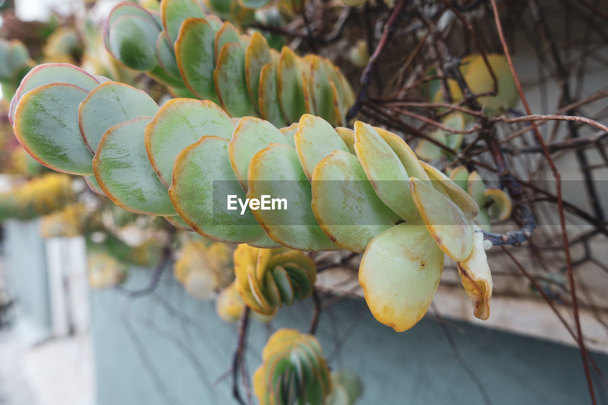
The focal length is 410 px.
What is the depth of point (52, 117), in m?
0.220
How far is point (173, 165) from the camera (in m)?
0.207
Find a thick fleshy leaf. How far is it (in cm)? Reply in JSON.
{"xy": [401, 275], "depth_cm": 20.1}
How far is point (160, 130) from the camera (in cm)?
20.7
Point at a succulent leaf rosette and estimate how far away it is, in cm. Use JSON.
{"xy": [253, 166], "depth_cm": 19.5}
